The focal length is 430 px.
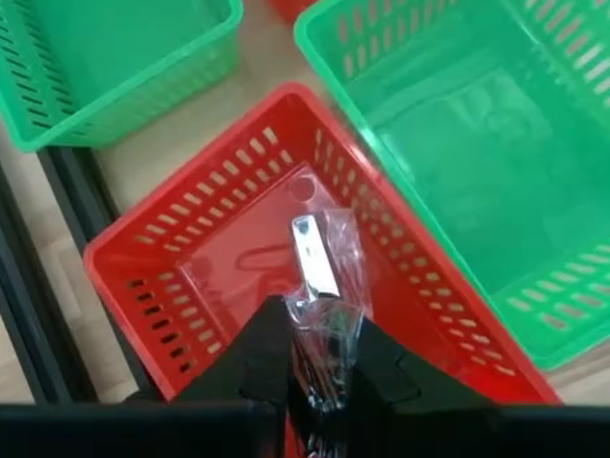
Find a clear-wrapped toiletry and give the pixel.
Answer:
[320,264]

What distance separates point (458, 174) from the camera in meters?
0.212

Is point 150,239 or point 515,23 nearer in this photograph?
point 150,239

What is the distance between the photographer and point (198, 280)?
0.219m

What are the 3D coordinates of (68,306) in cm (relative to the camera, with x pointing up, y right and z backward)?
(-4.2, -13.0, -22.7)

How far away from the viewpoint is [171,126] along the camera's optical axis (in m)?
0.227

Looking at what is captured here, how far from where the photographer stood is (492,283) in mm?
206

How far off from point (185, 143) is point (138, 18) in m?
0.076

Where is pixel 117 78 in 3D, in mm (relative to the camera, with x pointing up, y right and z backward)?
(83, -103, -230)

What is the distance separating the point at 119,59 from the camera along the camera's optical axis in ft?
0.756

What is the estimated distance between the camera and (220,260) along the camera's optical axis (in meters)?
0.218

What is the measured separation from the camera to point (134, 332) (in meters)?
0.164

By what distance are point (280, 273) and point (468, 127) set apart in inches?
4.48

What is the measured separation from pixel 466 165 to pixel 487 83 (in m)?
0.040

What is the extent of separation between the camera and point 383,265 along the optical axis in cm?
20.9

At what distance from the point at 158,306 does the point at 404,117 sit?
14.6 cm

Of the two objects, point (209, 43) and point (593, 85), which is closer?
point (209, 43)

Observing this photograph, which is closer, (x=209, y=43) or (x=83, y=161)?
(x=209, y=43)
